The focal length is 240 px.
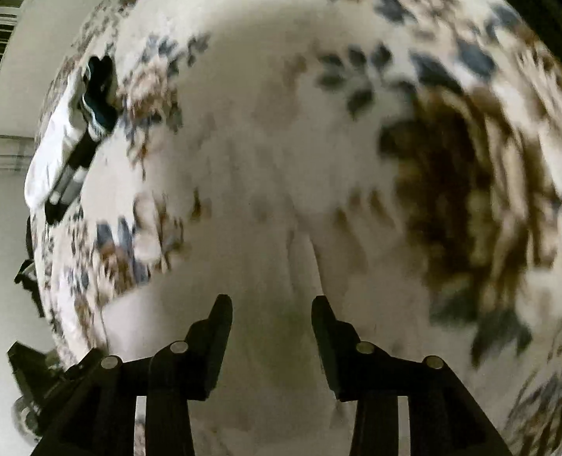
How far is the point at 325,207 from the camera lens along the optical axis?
150 millimetres

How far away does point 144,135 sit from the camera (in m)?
0.221

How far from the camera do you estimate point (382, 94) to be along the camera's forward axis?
0.435ft

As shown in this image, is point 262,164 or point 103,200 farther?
point 103,200

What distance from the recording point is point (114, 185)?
0.229 metres

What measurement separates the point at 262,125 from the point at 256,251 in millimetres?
92

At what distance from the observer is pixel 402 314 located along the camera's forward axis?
0.128m

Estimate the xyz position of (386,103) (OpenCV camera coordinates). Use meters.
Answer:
(0.070, -0.083, 0.132)

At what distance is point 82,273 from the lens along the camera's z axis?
0.874ft

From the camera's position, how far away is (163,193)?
0.656 feet

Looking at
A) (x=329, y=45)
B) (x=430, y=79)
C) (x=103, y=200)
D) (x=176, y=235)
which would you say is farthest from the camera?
(x=103, y=200)

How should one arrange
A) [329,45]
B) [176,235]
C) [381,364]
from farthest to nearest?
1. [176,235]
2. [329,45]
3. [381,364]

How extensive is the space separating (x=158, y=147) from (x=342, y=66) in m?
0.183

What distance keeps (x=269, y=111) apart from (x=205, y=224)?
0.099 meters

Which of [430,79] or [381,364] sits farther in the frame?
[430,79]

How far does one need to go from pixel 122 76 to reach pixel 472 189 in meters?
0.445

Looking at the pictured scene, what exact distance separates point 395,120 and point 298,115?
6.7cm

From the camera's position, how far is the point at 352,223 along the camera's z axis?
14.4 centimetres

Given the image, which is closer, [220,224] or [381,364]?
[381,364]

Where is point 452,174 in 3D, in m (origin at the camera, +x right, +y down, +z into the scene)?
(0.105, -0.034, 0.117)

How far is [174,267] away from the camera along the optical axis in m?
0.190

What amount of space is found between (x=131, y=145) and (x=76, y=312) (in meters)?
0.316

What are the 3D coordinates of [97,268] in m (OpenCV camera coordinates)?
(-0.243, 0.052, 0.246)
